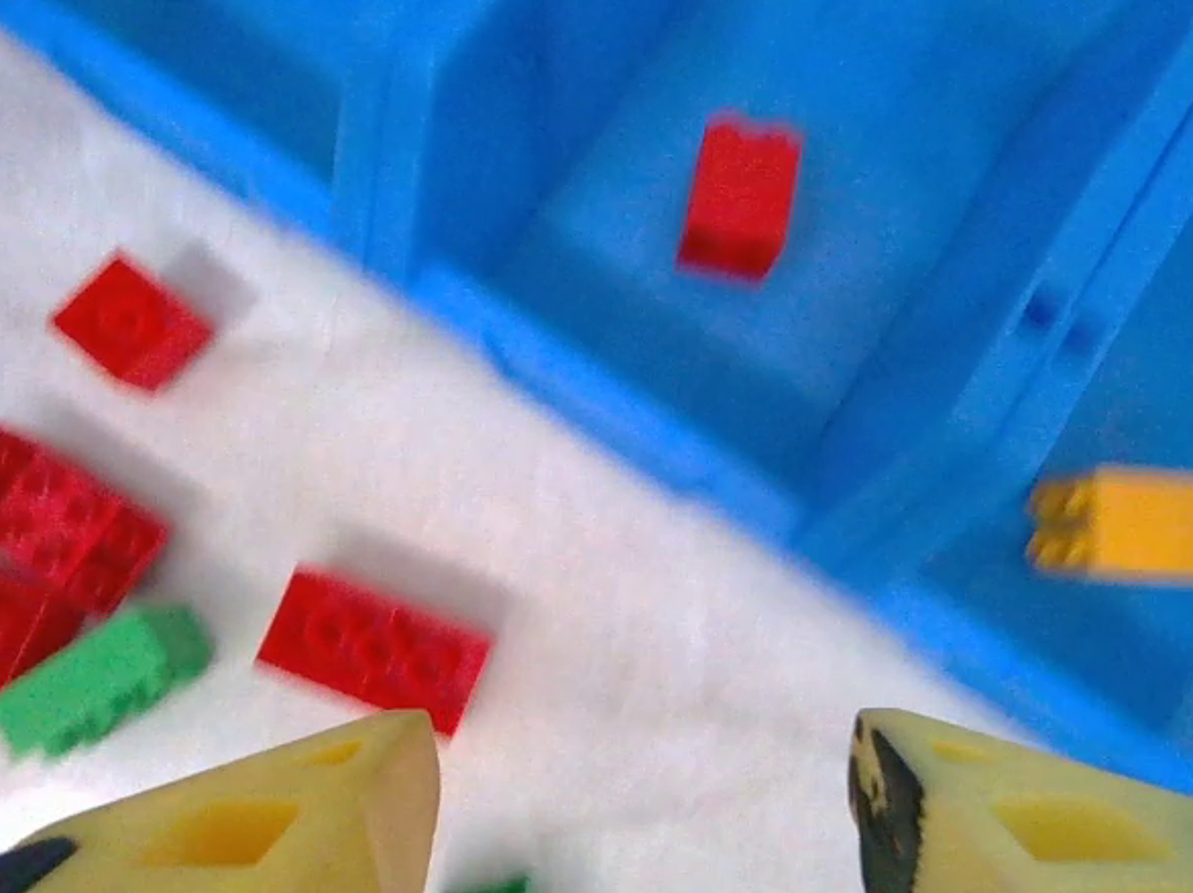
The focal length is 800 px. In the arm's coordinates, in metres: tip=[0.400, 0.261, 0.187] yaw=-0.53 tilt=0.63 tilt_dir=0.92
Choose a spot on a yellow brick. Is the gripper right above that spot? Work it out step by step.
Yellow brick: at (1124, 525)
Going straight down, the gripper lands at: (596, 643)
Gap right in the image: about 0.163 m
Gap up in the image: about 0.035 m
Image right, in the arm's axes = (cos(yaw), sin(yaw)) = (cos(-0.53), sin(-0.53)) = (0.863, -0.506)
Image up, in the arm's axes = (-sin(yaw), cos(yaw)) = (0.506, 0.863)
Move = gap right * image right + gap up * image up = 0.163 * (0.863, -0.506) + 0.035 * (0.506, 0.863) = (0.158, -0.052) m
Target = tip + move = (0.400, 0.261) + (0.158, -0.052) = (0.558, 0.209) m
Distance to move = sqrt(0.158^2 + (-0.052)^2) = 0.166 m
Lined up (within 0.02 m)? 0.166 >= 0.02, so no
